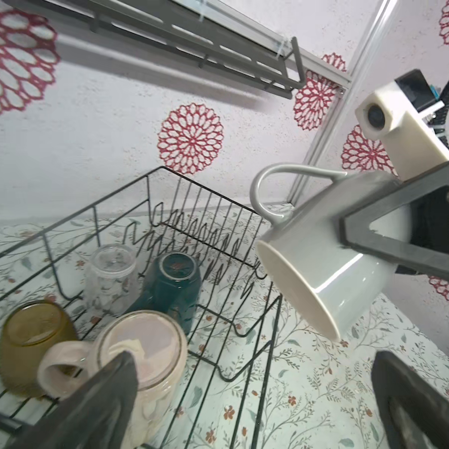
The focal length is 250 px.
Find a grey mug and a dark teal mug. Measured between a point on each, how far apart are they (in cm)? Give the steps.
Grey mug: at (330, 279), depth ≈ 12.3 cm
Dark teal mug: at (173, 279), depth ≈ 30.5 cm
Offset across the image ≈ 14.6 cm
Depth offset = 30.5 - 12.3 = 18.2 cm
Total distance = √(offset across the image² + depth offset²) = √(14.6² + 18.2²) = 23.3 cm
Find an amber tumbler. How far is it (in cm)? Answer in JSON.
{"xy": [38, 324], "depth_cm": 24.9}
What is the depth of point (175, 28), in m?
0.35
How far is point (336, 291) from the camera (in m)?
0.12
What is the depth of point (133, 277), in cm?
35.2
